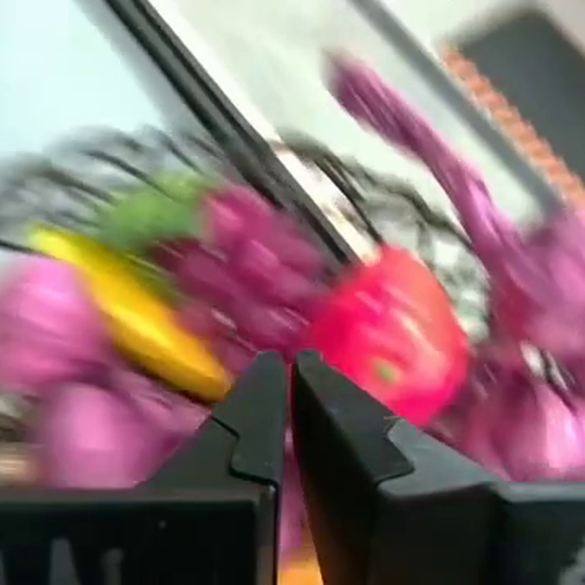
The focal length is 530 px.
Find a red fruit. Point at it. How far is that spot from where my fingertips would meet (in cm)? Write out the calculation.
Where the fingertips would meet: pixel (298, 377), depth ≈ 10.9 cm
Red fruit: pixel (390, 332), depth ≈ 15.6 cm
Ahead = object depth - fingertip depth = 15.6 - 10.9 = 4.7 cm
Right of the fingertips ≈ 3.2 cm
Down from the fingertips ≈ -0.5 cm
Distance = √(ahead² + right² + down²) = √(4.7² + 3.2² + (-0.5)²) = 5.7 cm
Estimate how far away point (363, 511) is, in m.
0.06
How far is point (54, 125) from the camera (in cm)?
32.0
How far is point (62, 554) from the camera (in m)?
0.04
